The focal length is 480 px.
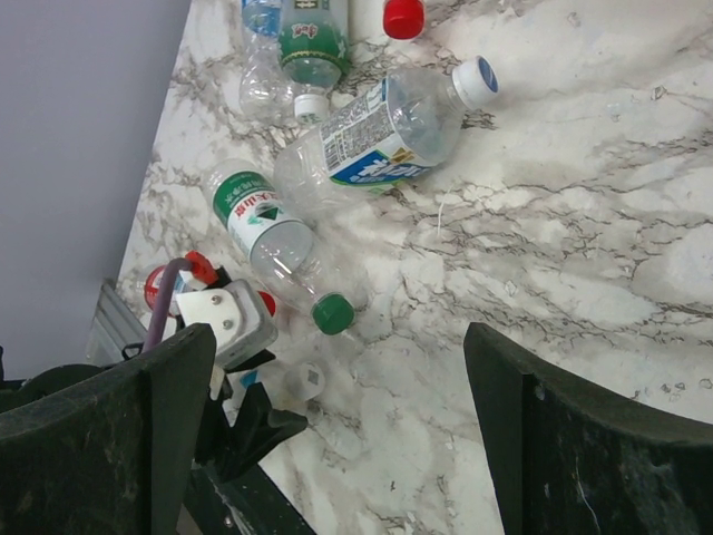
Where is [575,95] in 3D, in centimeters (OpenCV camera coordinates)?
(14.2, -11.2, 31.2)

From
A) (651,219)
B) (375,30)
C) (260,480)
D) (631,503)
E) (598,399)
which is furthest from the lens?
(260,480)

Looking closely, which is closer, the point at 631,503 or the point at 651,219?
the point at 631,503

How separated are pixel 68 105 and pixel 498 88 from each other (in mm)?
610

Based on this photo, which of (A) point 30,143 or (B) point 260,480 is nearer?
(B) point 260,480

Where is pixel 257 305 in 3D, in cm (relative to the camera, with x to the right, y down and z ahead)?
(-5.9, 2.3, 28.8)

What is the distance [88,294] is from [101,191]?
0.175 metres

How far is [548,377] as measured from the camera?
0.096 meters

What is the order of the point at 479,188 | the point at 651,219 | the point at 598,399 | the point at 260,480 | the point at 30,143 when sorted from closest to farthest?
the point at 598,399 < the point at 651,219 < the point at 479,188 < the point at 260,480 < the point at 30,143

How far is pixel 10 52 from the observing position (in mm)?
613

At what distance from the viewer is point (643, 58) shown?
0.940 ft

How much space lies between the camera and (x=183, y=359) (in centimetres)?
12.2

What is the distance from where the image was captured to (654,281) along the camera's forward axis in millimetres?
272

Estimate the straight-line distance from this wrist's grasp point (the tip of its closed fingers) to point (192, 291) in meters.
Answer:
0.174

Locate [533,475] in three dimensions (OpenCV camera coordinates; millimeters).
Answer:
(34, 41, 93)

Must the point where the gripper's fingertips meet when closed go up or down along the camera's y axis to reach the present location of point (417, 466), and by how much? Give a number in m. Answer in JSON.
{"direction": "down", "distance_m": 0.133}

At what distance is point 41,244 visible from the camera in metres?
0.716

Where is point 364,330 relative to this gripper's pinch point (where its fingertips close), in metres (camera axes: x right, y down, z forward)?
(0.013, 0.035, 0.265)

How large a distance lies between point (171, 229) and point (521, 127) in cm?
49.9

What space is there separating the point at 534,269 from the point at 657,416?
0.254 m

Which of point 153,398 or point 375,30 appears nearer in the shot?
point 153,398

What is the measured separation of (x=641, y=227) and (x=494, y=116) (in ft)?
0.427

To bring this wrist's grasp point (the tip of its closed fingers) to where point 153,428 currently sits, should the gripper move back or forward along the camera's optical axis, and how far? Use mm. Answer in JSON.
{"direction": "back", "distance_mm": 45}

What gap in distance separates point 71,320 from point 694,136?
852 mm

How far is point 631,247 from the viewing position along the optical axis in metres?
0.282

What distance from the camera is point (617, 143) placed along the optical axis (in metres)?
0.292

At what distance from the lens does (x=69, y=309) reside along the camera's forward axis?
77.8 centimetres
